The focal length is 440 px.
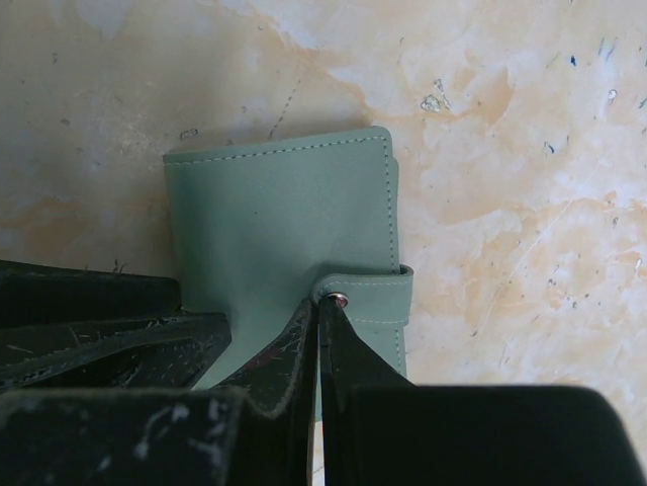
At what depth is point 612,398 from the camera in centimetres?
23.1

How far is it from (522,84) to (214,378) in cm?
15.7

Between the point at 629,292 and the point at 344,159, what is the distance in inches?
6.78

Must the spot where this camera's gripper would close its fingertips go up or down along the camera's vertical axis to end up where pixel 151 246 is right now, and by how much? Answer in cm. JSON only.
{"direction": "up", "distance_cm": 2.0}

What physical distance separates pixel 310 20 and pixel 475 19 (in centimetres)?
6.1

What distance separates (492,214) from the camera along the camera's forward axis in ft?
0.589

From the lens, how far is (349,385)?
0.078 meters

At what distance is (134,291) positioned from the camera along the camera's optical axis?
0.439 ft

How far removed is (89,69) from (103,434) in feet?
0.422

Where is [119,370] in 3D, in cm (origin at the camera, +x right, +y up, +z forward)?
(-4.8, -3.0, 10.2)

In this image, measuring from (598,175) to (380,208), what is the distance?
0.113 meters

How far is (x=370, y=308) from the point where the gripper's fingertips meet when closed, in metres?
0.017

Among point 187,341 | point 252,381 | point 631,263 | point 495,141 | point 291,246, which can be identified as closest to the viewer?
point 252,381

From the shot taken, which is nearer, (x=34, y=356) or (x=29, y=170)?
(x=34, y=356)

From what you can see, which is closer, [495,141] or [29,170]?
[29,170]

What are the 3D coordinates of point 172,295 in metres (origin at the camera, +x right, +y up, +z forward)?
(-0.050, -0.017, 0.146)

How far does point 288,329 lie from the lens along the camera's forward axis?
11.3cm

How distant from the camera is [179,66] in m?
0.135

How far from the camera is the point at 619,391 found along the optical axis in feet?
0.759

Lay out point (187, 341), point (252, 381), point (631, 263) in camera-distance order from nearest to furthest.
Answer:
point (252, 381) < point (187, 341) < point (631, 263)

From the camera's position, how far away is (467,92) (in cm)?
16.2

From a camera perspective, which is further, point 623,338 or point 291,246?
point 623,338

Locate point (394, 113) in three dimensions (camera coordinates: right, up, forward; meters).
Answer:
(0.026, 0.046, 0.157)

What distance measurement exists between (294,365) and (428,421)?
0.060m

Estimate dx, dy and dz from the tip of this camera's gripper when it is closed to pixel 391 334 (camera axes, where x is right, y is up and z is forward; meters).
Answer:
(0.025, -0.012, 0.009)

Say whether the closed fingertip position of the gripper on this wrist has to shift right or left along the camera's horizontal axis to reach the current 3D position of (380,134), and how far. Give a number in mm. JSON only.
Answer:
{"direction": "right", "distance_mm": 19}

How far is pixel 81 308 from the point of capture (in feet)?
0.398
